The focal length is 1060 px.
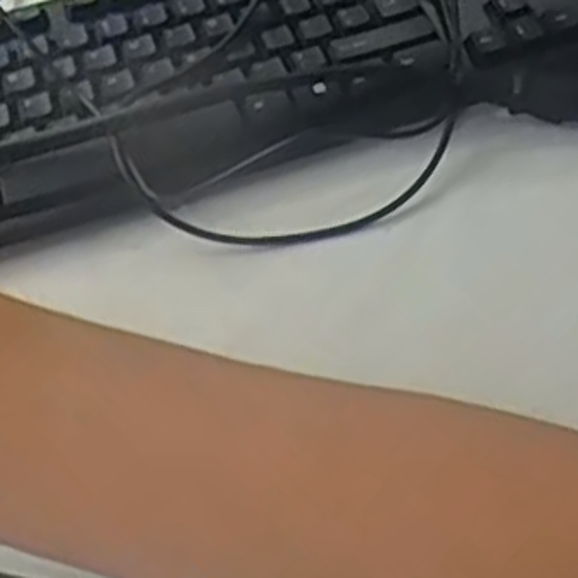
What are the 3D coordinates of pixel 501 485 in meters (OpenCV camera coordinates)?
(0.050, 0.047, 0.251)

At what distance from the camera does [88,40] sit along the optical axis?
0.504 m

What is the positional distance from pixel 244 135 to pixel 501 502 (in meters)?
0.261

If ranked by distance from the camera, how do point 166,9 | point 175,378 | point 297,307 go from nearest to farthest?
point 175,378 → point 297,307 → point 166,9

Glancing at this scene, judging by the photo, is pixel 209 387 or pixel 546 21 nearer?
pixel 209 387

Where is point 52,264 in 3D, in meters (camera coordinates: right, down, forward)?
(-0.101, -0.011, 0.464)

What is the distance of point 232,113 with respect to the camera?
18.55 inches

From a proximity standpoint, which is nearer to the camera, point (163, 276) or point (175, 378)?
point (175, 378)

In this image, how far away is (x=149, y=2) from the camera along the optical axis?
51.6cm

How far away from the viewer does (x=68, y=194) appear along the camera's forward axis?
1.503 ft

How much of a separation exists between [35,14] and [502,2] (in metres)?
0.227

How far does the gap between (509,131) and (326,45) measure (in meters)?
0.094

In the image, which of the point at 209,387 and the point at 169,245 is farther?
the point at 169,245

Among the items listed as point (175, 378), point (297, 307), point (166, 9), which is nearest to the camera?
point (175, 378)

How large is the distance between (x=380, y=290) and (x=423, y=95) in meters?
0.090

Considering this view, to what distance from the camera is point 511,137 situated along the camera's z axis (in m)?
0.467

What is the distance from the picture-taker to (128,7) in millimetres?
516

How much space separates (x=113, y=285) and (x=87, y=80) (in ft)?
0.320

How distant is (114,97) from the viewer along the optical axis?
480 millimetres

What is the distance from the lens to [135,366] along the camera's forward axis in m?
0.255

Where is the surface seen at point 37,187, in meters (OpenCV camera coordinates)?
(-0.107, -0.044, 0.460)

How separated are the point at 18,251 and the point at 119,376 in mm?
226

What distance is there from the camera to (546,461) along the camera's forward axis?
25.2 centimetres
